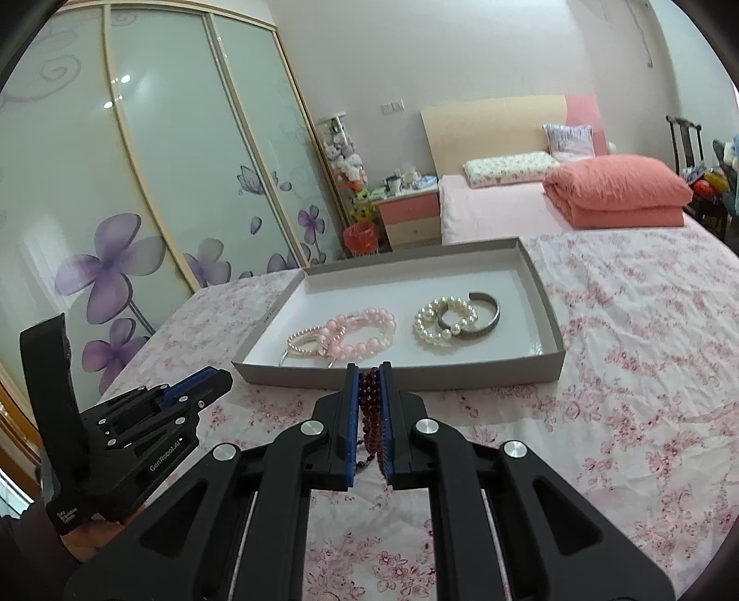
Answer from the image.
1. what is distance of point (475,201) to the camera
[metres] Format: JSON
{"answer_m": 1.431}
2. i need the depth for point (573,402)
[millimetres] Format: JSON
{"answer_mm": 165}
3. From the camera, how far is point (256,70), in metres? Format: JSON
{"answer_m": 1.365}
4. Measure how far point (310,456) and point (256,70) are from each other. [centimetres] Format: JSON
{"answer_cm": 220.2}
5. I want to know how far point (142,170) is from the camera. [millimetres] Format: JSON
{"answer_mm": 727}
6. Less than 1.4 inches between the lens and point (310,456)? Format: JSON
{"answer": false}
